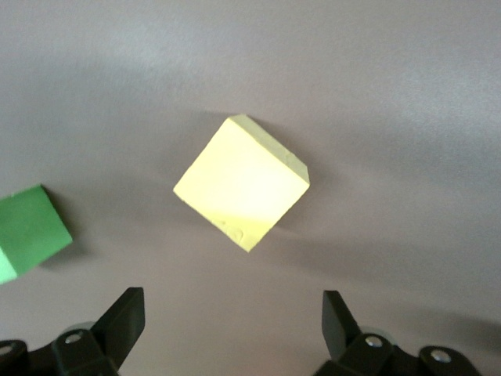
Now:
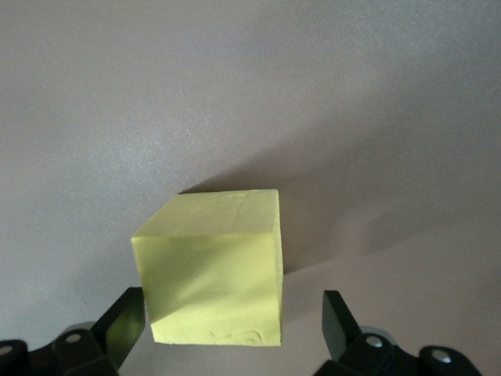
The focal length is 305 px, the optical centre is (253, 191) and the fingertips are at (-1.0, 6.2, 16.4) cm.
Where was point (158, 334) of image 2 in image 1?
[178, 188]
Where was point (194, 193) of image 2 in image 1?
[254, 121]
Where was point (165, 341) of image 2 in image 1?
[180, 195]
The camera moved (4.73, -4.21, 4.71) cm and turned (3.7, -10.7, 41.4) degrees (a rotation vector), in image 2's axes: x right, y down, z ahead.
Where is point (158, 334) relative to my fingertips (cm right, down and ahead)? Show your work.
Same point in image 1: (178, 188)
Lens distortion: small
Without the rotation = (178, 188) rotated by (-3.7, 10.7, -41.4) degrees = (255, 236)
Parallax in y = 236 - 334 = -98 px
Pixels from centre = 236 - 191 = 45 px
Depth = (focal length * move down - pixels from centre * move ahead) / parallax = (305 * (-4.21) - 45 * 4.71) / (-98) = (-1284.05 - 211.95) / (-98) = -1496 / (-98) = 15.3 cm
Right of the camera = (x - centre x) * depth / focal length = (158 - 253) * 15.3 / 305 = -4.8 cm
Down from the camera = (y - centre y) * depth / focal length = (334 - 191) * 15.3 / 305 = 7.2 cm
From the fingertips = (right, down, depth) - fingertips = (-4.8, 7.2, 15.3) - (-1.0, 6.2, 16.4) = (-3.8, 1.0, -1.1) cm
Would the fingertips close on that exact spot? maybe
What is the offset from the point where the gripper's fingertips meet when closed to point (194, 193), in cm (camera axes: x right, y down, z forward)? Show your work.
Same point in image 1: (254, 121)
Lens distortion: small
Without the rotation = (254, 121) rotated by (-3.7, 10.7, -41.4) degrees = (267, 137)
Parallax in x = 267 - 194 = 73 px
Pixels from centre = 267 - 253 = 14 px
Depth = (focal length * move right - pixels from centre * move ahead) / parallax = (305 * 4.73 - 14 * 4.71) / 73 = (1442.65 - 65.94) / 73 = 1376.71 / 73 = 18.9 cm
Right of the camera = (x - centre x) * depth / focal length = (194 - 253) * 18.9 / 305 = -3.7 cm
Down from the camera = (y - centre y) * depth / focal length = (193 - 191) * 18.9 / 305 = 0.1 cm
From the fingertips = (right, down, depth) - fingertips = (-3.7, 0.1, 18.9) - (-1.0, 6.2, 16.4) = (-2.7, -6.1, 2.5) cm
Would the fingertips close on that exact spot? no
